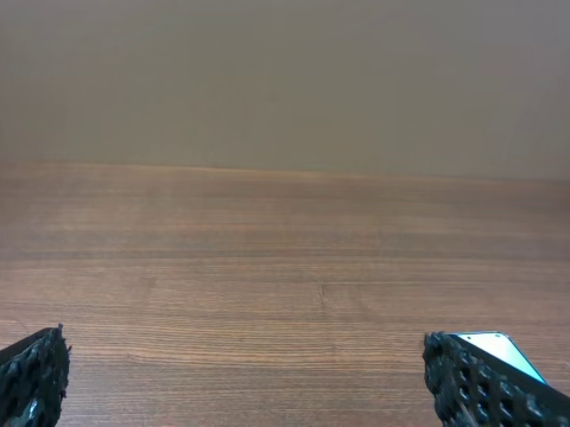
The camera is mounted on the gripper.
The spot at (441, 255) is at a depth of 45.6 cm.
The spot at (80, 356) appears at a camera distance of 28.7 cm.
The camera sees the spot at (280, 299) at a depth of 36.8 cm.
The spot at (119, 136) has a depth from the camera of 58.5 cm.
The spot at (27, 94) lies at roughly 54.1 cm from the camera.
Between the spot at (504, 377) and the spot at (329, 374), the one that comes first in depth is the spot at (504, 377).
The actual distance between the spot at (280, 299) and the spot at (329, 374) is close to 8.9 cm.
